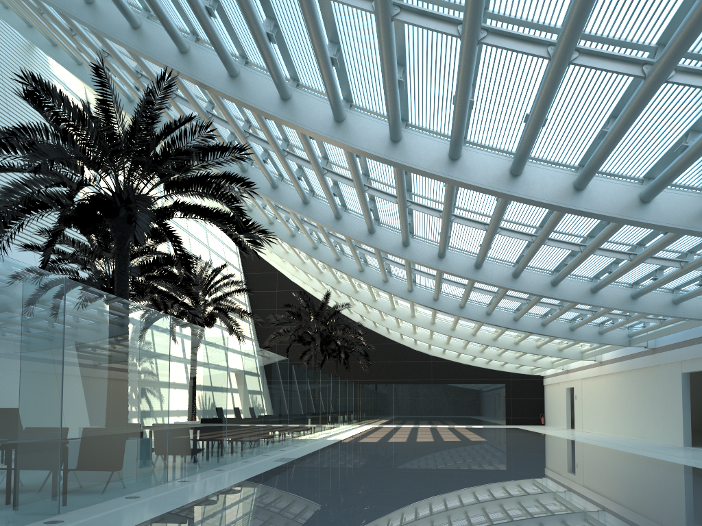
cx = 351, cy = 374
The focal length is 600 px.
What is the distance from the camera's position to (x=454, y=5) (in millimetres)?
6265

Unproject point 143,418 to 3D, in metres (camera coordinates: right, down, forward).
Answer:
(-2.99, 0.63, 8.61)

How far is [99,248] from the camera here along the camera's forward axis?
15.8 metres

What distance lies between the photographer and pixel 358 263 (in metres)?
20.3

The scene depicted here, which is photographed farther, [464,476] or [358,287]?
[358,287]

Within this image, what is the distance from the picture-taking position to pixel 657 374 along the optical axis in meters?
20.2

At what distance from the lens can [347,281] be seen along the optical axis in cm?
2879

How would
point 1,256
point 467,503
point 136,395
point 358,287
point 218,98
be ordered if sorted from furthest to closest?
point 358,287 → point 218,98 → point 136,395 → point 467,503 → point 1,256

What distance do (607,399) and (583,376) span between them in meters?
3.68

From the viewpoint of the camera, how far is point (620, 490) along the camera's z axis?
352 inches

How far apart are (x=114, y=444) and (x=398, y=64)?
20.3 ft

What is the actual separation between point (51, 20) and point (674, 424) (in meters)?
20.2

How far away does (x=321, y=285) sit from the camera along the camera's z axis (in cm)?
3341

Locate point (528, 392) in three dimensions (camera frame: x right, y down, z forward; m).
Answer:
(11.58, 1.22, 38.89)

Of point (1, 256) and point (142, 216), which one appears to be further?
point (142, 216)

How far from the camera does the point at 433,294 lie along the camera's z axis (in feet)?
69.6

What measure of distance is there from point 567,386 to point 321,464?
2315 cm

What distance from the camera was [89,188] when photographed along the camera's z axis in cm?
2178

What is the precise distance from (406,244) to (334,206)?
2066mm

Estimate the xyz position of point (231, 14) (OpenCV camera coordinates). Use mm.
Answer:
(-1697, -5102, 8477)

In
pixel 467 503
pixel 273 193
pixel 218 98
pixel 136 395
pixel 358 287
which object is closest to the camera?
pixel 467 503

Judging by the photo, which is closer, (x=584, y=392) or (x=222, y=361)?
(x=222, y=361)

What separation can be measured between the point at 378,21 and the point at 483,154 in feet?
10.5
